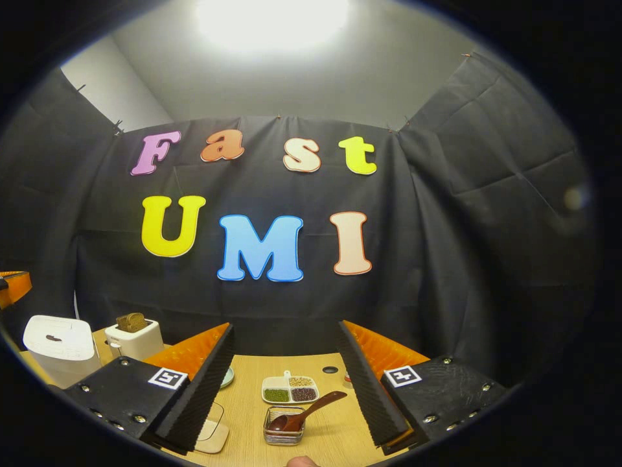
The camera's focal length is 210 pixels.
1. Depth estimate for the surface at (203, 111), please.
approx. 2082mm
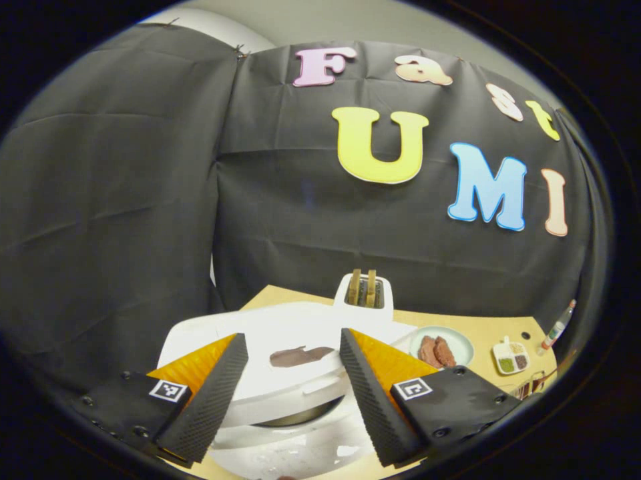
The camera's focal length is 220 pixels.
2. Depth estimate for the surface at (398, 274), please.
approx. 745mm
